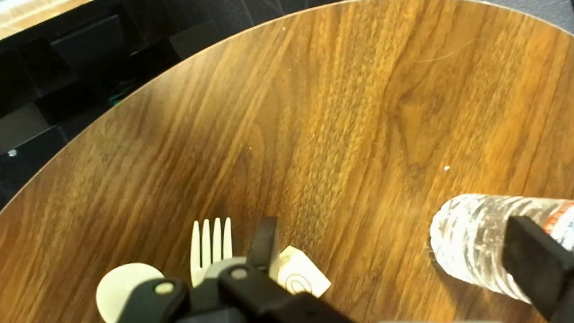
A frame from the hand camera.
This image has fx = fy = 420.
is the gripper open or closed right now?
open
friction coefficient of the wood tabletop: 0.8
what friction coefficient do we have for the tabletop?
0.8
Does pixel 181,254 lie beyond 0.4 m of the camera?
no
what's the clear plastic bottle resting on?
the round wooden table
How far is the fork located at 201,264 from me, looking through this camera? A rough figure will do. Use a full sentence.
The picture puts the fork located at 201,264 at a depth of 0.25 m.
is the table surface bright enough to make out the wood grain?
yes, grain is clearly visible
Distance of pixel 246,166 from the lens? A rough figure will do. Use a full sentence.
Along the camera's viewing axis, pixel 246,166 is 0.27 m out.
